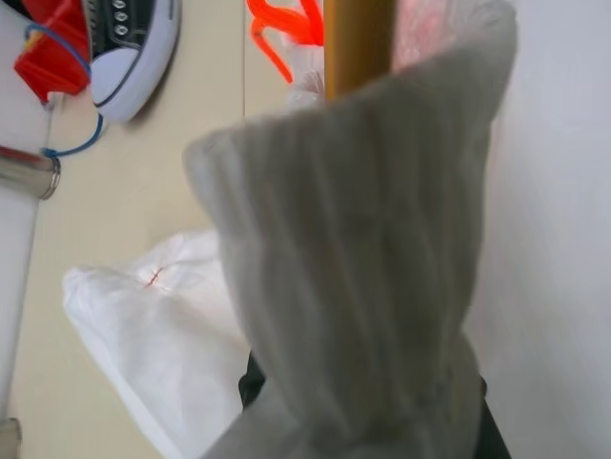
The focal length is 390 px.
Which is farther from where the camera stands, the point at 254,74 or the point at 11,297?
the point at 11,297

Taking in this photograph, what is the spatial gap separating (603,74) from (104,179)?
451 millimetres

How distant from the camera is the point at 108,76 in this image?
1.238ft

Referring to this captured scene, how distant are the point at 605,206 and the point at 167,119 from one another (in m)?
0.35

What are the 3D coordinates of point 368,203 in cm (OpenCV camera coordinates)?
(1.0, -0.4, 6.3)

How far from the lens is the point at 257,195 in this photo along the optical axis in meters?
0.06

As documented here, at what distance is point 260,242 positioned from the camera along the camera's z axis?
2.63 inches

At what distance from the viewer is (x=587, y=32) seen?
17.5 cm

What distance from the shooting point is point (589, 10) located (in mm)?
175

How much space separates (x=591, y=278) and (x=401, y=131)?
150mm

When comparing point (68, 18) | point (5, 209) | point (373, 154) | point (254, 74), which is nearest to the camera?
point (373, 154)

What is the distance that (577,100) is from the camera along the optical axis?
0.575ft

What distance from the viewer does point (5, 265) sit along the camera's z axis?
1.680ft

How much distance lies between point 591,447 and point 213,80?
0.35 metres

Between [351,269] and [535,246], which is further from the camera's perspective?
[535,246]

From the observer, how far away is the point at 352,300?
0.213 feet

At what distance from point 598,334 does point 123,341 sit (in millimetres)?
226

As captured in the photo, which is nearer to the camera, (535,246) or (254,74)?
(535,246)

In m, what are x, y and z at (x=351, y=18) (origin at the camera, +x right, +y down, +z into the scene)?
(0.009, -0.042, 0.078)

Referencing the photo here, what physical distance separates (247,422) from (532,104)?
193 mm

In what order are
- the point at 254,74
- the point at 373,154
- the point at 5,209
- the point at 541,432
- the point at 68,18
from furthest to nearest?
the point at 5,209
the point at 68,18
the point at 254,74
the point at 541,432
the point at 373,154

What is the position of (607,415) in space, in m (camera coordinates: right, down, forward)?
(0.121, 0.075, 0.155)

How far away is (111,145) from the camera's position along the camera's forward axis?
44.6 centimetres
